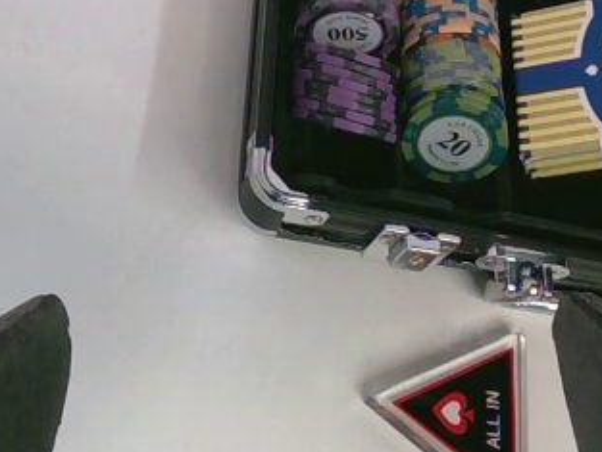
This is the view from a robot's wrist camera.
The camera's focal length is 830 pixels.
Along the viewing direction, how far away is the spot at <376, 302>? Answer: 12.1 inches
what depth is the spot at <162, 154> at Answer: 11.8 inches
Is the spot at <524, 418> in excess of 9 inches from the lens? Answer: Yes
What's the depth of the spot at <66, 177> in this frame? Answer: 11.2 inches
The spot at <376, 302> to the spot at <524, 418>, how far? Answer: 2.7 inches
